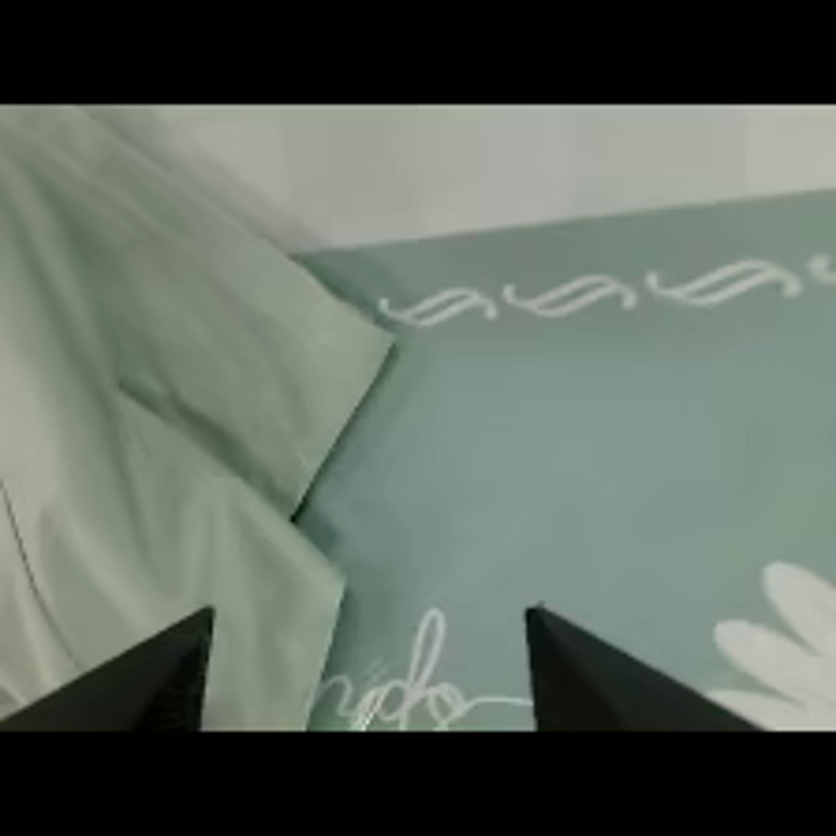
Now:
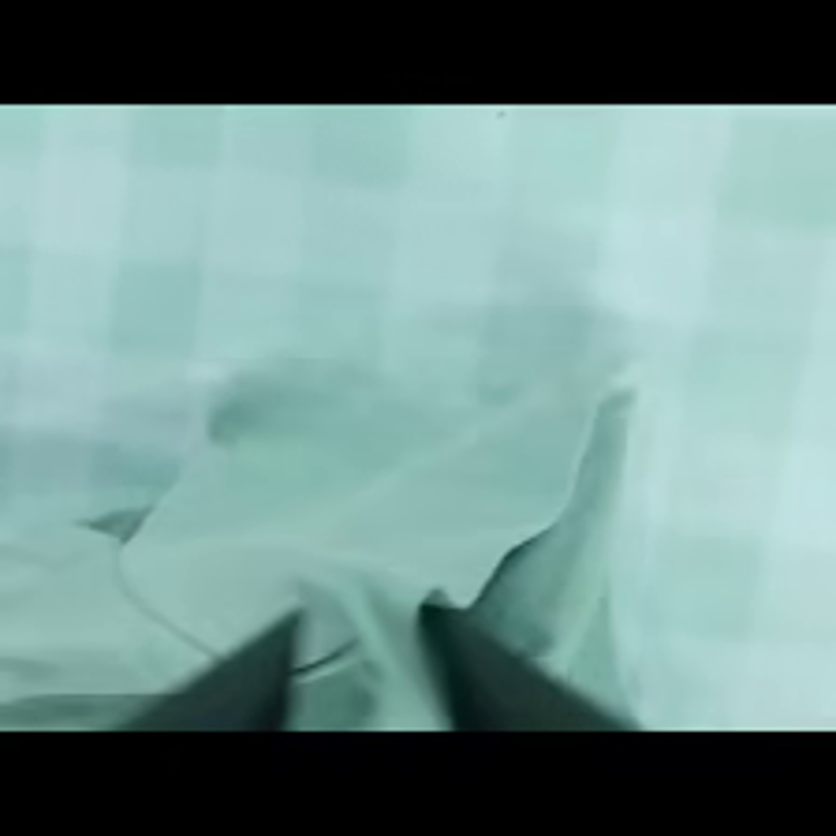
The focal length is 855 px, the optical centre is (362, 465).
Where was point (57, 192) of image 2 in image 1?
out of view
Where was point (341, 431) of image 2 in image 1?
out of view
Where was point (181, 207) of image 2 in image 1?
out of view
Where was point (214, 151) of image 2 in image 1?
out of view
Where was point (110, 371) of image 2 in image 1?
out of view
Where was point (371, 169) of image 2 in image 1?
out of view
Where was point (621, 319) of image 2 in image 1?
out of view
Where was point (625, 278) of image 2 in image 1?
out of view
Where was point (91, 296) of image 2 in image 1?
out of view
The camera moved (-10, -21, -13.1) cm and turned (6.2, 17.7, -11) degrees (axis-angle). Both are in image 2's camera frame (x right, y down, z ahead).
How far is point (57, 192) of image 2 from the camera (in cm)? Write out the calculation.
In image 1: out of view, so can't triangulate
Depth ≈ 34.5 cm
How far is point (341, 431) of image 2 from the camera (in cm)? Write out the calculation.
In image 1: out of view, so can't triangulate
Depth ≈ 30.7 cm
